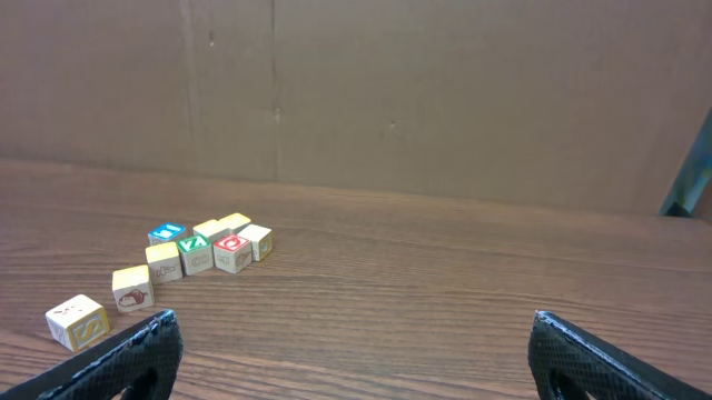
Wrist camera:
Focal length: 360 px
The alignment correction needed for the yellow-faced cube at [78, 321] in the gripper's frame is 22.6 cm to the left and 14.2 cm down.
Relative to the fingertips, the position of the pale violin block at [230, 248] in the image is higher.
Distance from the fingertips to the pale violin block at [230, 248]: 33.1 cm.
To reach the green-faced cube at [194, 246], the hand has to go left.
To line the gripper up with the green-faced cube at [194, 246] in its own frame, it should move 17.7 cm to the left and 14.1 cm down.
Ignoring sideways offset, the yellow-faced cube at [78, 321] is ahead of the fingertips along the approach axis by 15.1 cm.
